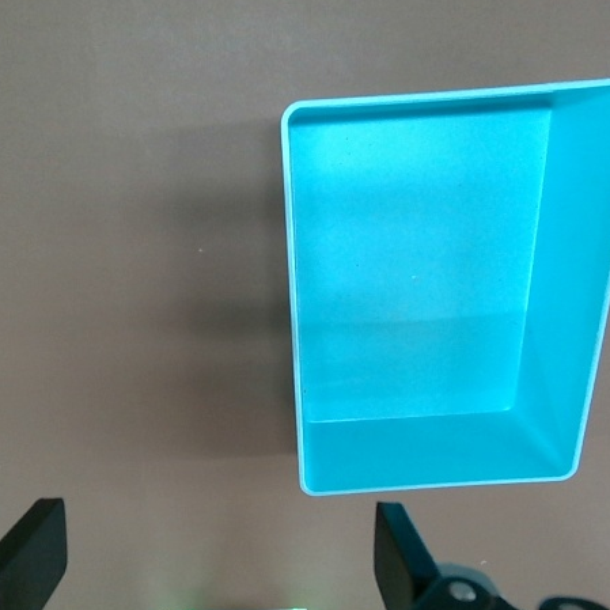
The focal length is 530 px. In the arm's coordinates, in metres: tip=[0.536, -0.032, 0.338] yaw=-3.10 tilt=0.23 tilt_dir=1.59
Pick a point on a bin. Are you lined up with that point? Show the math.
Bin: at (597, 268)
Spot straight below the gripper: (245, 262)
Offset right in the image ≈ 0.268 m
Offset up in the image ≈ 0.014 m
Image right, in the arm's axes = (cos(yaw), sin(yaw)) = (cos(-3.10), sin(-3.10)) = (-0.999, -0.042)
Image up, in the arm's axes = (-sin(yaw), cos(yaw)) = (0.042, -0.999)
Move = offset right × image right + offset up × image up = 0.268 × (-0.999, -0.042) + 0.014 × (0.042, -0.999) = (-0.267, -0.025) m
Target = tip + move = (0.536, -0.032) + (-0.267, -0.025) = (0.269, -0.057) m
Distance to move = √((-0.267)² + (-0.025)²) = 0.268 m
Lined up (within 0.02 m)? 0.268 ≥ 0.02, so no
